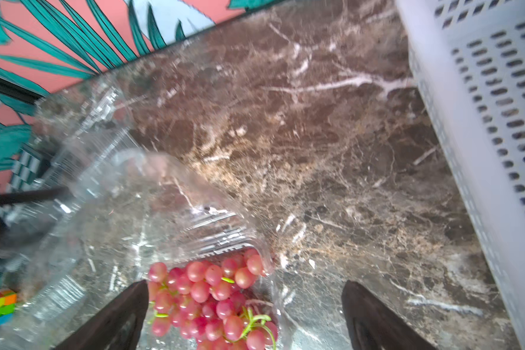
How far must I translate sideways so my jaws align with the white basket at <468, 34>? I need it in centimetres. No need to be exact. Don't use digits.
twenty centimetres to the right
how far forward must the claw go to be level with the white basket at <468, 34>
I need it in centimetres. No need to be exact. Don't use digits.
fifteen centimetres
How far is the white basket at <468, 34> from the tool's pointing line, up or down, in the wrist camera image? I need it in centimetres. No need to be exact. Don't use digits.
twelve centimetres up
